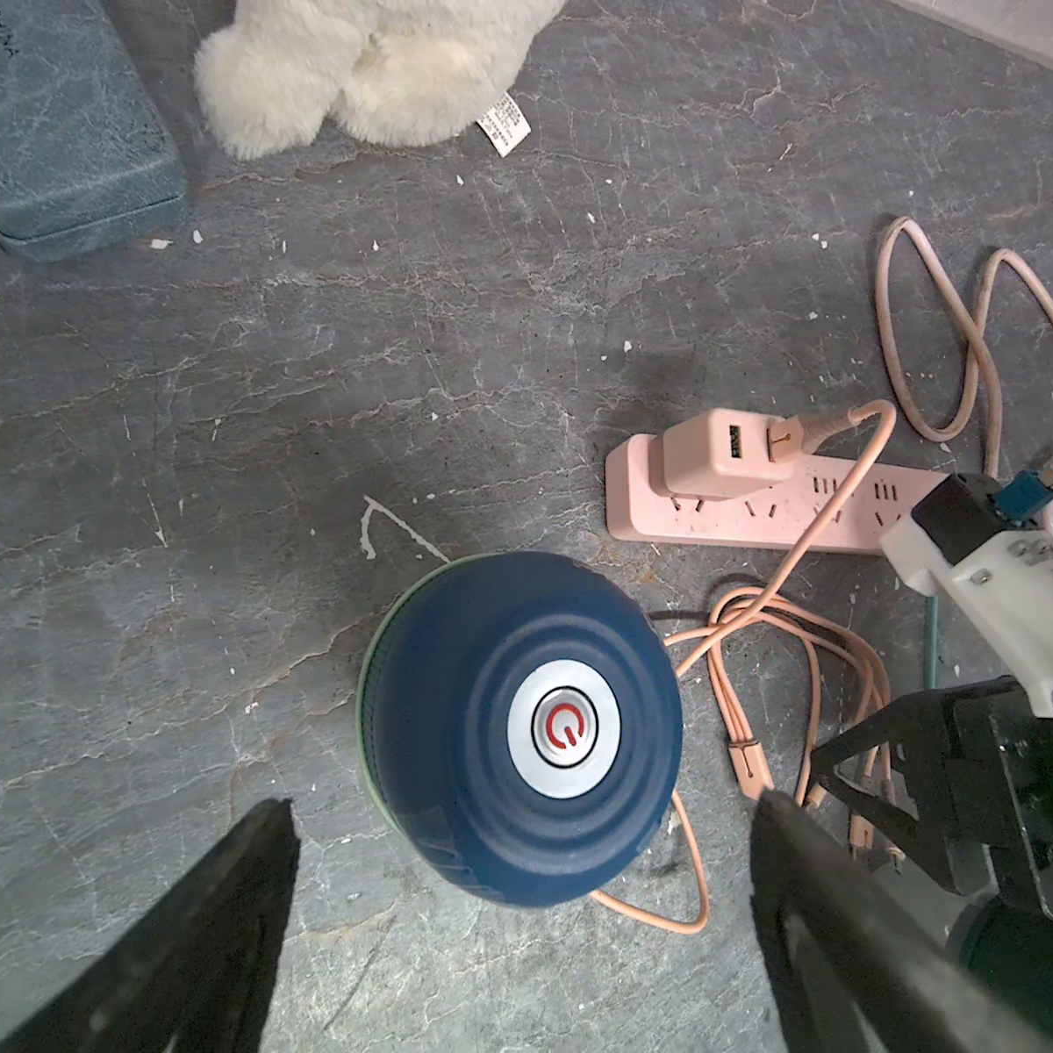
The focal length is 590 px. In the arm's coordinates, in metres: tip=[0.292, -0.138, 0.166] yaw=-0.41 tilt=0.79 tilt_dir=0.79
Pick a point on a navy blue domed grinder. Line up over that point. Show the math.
Navy blue domed grinder: pixel (476, 658)
Spot straight below the gripper: (459, 790)
Error right in the image ≈ 0.004 m
Error up in the image ≈ 0.027 m
Image right, in the arm's axes = (cos(yaw), sin(yaw)) = (cos(-0.41), sin(-0.41)) = (0.917, -0.399)
Image up, in the arm's axes = (-sin(yaw), cos(yaw)) = (0.399, 0.917)
Move = error right · image right + error up · image up = 0.004 · (0.917, -0.399) + 0.027 · (0.399, 0.917) = (0.014, 0.023) m
New position = tip + move = (0.292, -0.138) + (0.014, 0.023) = (0.306, -0.115) m
Length of the move = √(0.014² + 0.023²) = 0.027 m
Lined up already (within 0.02 m)? 0.027 ≥ 0.02, so no
